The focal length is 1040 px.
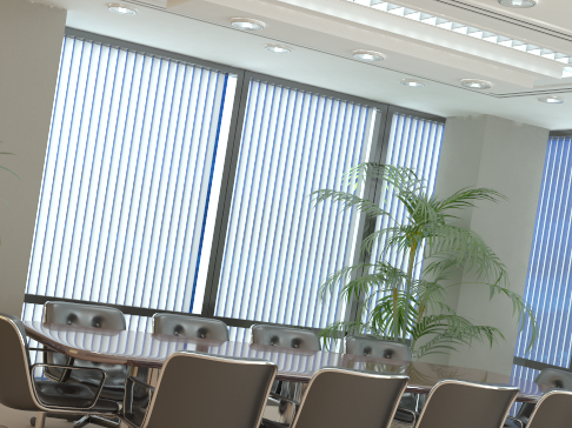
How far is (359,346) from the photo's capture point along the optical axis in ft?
28.0

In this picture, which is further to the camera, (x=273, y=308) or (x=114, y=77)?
(x=273, y=308)

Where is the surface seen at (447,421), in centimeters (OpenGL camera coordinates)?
(95, -123, -621)

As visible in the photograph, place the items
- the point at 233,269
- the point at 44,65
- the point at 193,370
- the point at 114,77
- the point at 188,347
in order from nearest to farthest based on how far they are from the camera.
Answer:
the point at 193,370, the point at 188,347, the point at 44,65, the point at 114,77, the point at 233,269

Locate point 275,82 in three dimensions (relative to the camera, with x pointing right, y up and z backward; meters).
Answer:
(-0.10, 1.21, -9.65)

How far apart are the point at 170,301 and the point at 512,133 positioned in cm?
370

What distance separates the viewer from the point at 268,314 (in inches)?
388

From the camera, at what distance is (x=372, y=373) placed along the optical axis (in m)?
5.81

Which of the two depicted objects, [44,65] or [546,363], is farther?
[546,363]

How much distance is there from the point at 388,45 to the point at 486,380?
8.32ft

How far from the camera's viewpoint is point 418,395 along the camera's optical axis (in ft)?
25.0

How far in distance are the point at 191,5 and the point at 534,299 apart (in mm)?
5604

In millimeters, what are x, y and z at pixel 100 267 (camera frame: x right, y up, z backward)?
(-1621, -468, -8968)

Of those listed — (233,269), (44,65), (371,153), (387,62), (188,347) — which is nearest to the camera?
(188,347)

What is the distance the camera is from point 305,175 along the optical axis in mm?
10008

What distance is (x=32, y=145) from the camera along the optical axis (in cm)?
783

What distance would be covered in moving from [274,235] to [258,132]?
996 mm

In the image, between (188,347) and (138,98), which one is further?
(138,98)

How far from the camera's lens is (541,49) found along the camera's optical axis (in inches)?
289

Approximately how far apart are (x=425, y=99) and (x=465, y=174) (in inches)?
36.9

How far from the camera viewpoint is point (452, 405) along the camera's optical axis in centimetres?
619

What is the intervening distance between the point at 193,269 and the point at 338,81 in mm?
2140

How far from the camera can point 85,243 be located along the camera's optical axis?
887 centimetres
